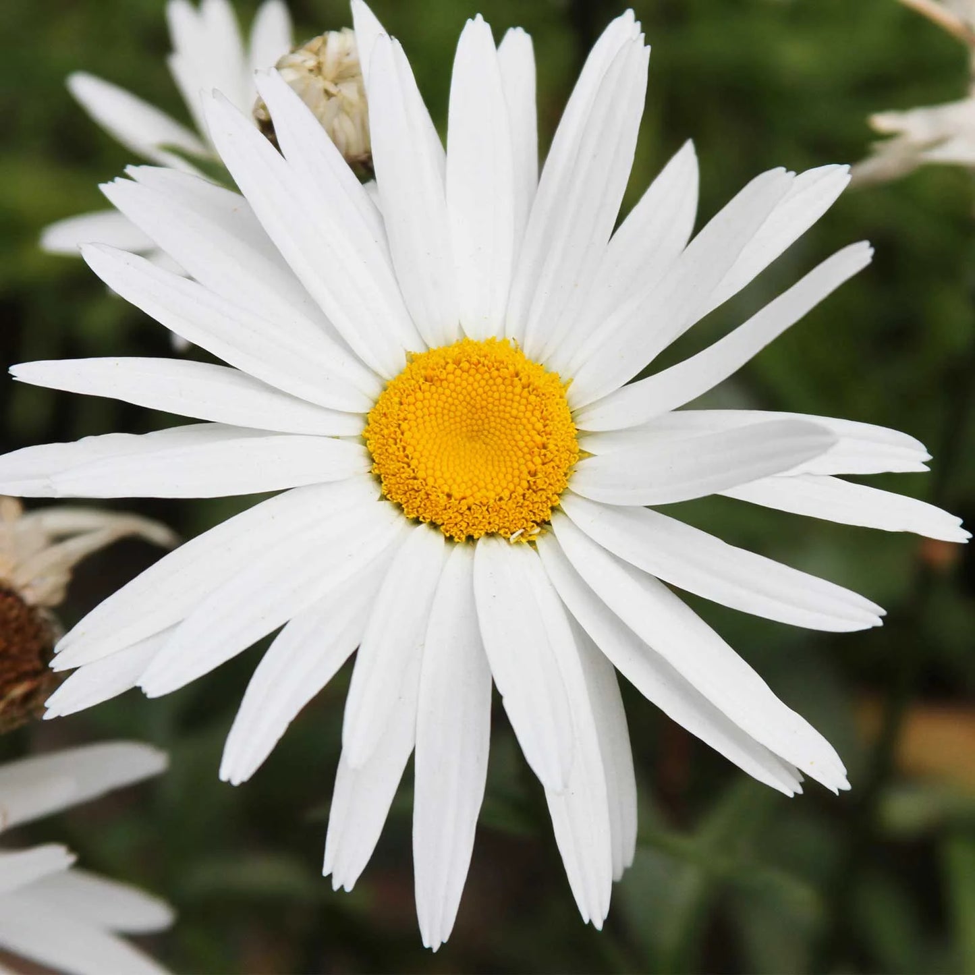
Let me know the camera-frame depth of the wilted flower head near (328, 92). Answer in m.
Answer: 0.178 m, roughly.
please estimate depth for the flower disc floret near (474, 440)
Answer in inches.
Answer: Around 6.9 in.
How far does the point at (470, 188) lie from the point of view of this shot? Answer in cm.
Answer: Roughly 17.2 cm.
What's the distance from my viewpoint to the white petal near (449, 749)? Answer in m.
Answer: Roughly 0.162 m from the viewpoint.
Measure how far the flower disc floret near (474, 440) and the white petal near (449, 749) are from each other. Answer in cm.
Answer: About 3.2 cm.
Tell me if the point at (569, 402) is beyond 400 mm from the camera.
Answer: nope
